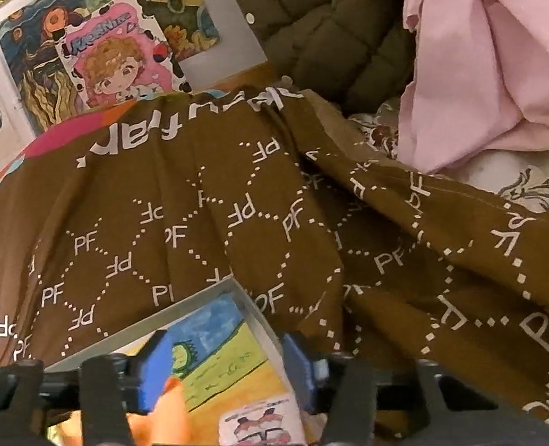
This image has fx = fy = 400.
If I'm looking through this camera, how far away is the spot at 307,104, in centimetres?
51.3 cm

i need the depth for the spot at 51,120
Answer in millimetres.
862 mm

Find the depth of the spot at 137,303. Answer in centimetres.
37.7 cm

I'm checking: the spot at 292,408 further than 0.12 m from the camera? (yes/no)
Yes

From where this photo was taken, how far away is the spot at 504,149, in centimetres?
25.2 cm

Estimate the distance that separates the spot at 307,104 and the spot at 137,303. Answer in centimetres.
33.2 cm

